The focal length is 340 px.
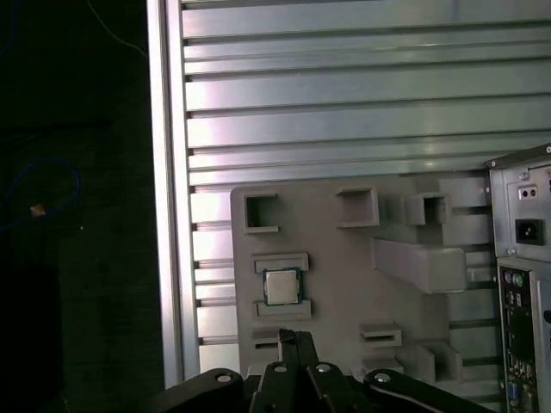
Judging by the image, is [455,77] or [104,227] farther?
[104,227]

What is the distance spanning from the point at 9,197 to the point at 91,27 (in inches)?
26.98

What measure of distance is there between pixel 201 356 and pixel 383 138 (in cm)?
30.1

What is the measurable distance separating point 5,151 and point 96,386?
2.940 feet

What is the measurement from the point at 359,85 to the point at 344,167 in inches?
3.56

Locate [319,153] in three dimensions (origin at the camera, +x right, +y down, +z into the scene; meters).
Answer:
(0.047, -0.061, 0.363)

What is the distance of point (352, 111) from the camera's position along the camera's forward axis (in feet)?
1.196

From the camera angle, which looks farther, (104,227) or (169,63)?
(104,227)

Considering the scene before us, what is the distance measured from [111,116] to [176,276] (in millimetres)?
1071

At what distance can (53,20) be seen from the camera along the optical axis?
1.236 meters

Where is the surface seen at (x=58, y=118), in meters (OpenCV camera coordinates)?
(-0.789, -0.335, 1.222)

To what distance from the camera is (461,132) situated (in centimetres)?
36.4

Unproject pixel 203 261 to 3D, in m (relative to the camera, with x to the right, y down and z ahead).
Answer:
(-0.076, 0.054, 0.361)

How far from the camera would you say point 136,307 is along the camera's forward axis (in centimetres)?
119.7

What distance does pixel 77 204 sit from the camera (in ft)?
3.983

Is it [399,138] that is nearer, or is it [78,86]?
[399,138]

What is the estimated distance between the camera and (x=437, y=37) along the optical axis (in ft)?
1.207

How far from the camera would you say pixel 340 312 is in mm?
351

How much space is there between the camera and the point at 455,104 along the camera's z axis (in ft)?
1.202

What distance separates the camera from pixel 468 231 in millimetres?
360

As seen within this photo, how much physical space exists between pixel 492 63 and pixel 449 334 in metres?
0.297
